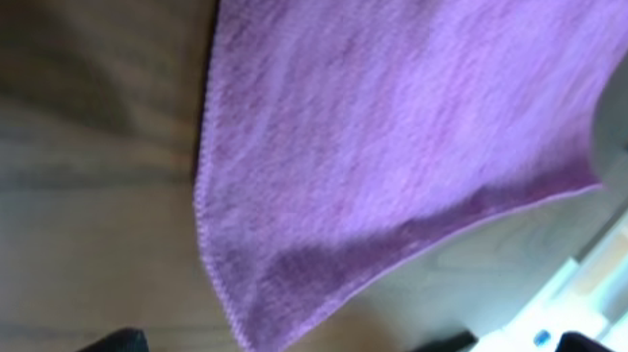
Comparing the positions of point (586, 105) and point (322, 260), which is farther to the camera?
point (586, 105)

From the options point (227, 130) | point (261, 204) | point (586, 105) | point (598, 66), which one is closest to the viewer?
point (227, 130)

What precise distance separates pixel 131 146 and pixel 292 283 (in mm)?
89

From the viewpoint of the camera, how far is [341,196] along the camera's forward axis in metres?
0.19

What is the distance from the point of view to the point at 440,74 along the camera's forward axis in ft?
0.59

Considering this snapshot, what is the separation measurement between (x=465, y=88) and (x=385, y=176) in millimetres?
53

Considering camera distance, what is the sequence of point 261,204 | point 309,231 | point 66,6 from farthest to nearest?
point 309,231, point 261,204, point 66,6

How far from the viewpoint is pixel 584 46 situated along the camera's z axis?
0.24 meters

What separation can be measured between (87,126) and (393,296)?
0.880 feet

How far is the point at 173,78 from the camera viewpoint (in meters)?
0.11

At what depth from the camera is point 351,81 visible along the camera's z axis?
0.488 feet

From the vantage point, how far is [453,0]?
0.16m

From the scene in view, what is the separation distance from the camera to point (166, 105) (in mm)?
117

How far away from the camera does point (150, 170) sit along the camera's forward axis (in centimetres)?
12.7

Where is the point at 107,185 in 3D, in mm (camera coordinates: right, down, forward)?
(-55, 3, 121)

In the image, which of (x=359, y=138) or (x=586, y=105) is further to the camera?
(x=586, y=105)

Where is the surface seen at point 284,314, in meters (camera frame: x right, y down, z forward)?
(-0.012, 0.055, 0.172)

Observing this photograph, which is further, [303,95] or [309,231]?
[309,231]

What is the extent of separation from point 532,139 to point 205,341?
23.5 centimetres

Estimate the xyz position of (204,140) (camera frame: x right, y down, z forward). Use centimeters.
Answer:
(-3.1, -1.0, 12.8)

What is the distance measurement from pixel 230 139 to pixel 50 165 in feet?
0.15

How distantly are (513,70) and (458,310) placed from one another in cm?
37.7

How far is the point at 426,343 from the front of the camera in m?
0.51
